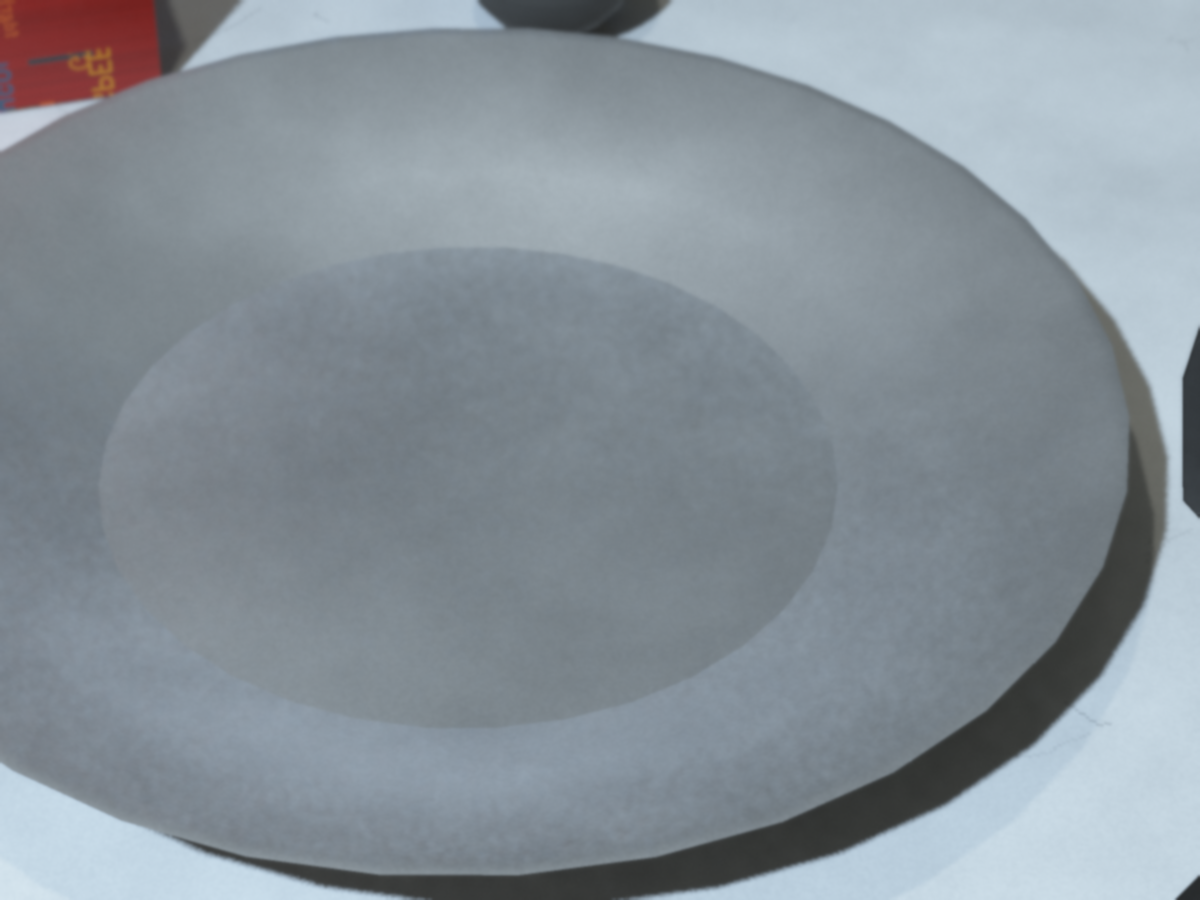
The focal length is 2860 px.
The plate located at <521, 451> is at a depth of 51.3cm.
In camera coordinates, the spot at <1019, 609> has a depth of 45.8cm.
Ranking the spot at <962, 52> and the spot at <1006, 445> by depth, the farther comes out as the spot at <962, 52>.
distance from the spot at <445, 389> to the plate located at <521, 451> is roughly 2.3cm
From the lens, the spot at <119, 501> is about 50.1cm away.
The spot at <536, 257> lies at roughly 55.7cm from the camera.
